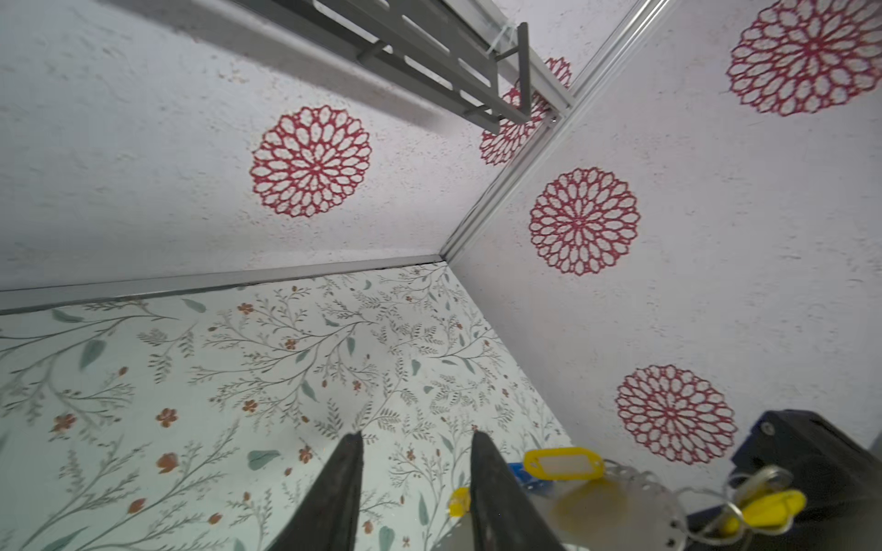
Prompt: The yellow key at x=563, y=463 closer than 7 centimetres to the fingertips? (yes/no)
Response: no

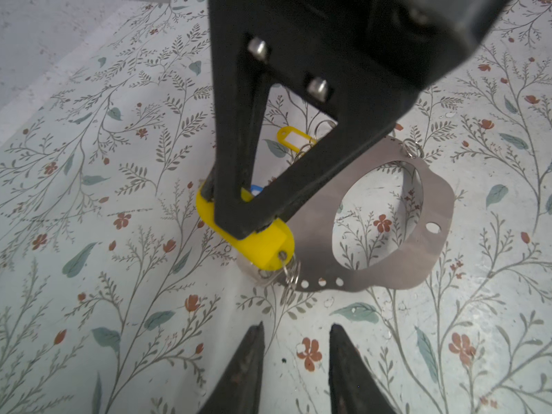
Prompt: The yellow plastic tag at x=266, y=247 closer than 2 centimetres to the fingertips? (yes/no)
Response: no

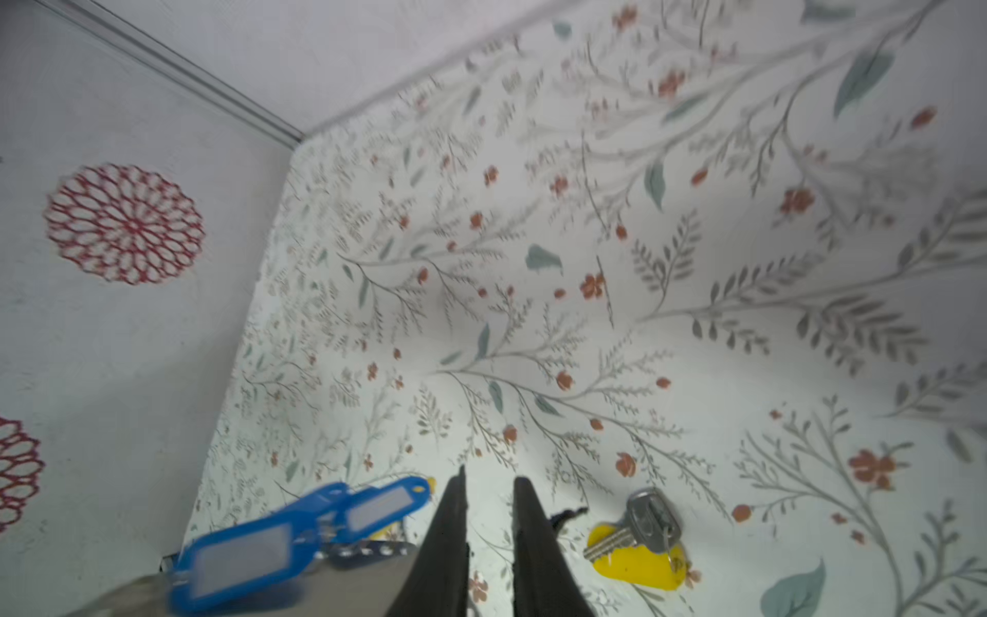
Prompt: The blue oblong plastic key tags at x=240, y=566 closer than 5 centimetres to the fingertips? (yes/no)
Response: no

